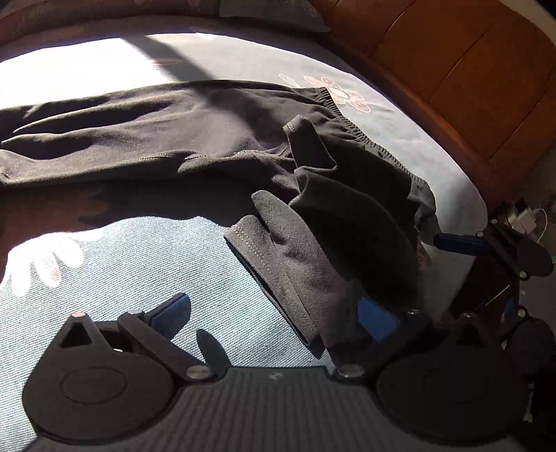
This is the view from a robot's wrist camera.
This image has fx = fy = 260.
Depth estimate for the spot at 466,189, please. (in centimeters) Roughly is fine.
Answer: About 50 centimetres
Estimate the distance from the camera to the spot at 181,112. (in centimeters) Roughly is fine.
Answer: About 27 centimetres
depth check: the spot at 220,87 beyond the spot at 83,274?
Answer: Yes
